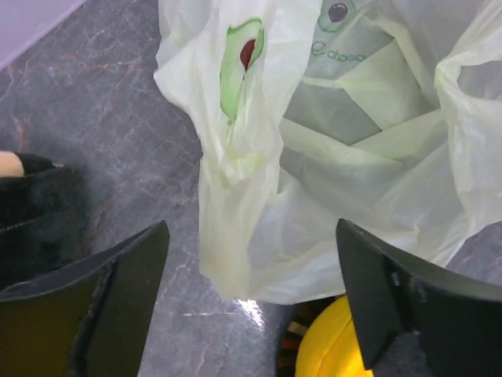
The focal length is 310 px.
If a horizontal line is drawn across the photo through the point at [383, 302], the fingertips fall above it.
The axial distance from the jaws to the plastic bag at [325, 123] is 8.2in.
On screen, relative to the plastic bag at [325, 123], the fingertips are lower.
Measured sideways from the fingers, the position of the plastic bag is 3.3in right.
